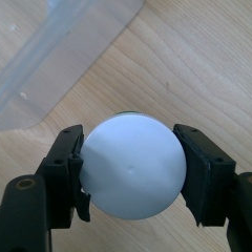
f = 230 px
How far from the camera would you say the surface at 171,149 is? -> 3.3 in.
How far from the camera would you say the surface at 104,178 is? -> 3.2 in.
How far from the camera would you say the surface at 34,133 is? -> 7.7 in.
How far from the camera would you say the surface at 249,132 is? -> 7.8 in.
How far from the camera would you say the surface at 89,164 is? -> 3.2 in.
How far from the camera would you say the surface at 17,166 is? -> 7.7 in.
